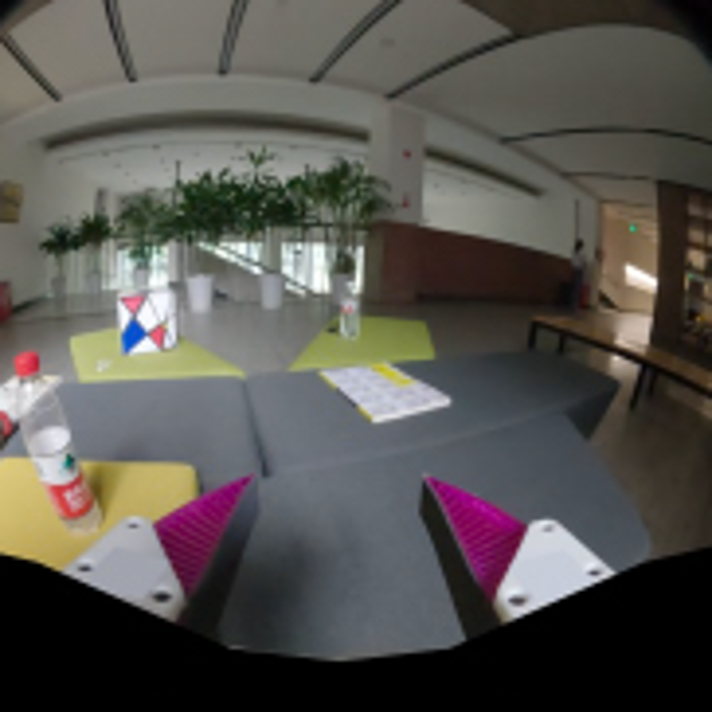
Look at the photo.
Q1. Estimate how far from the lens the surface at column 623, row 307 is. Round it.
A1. ~755cm

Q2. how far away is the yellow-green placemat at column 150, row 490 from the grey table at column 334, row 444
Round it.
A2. ~36cm

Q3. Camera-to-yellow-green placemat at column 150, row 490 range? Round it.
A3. ~39cm

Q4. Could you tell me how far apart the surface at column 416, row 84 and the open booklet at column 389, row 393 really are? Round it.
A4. ~435cm

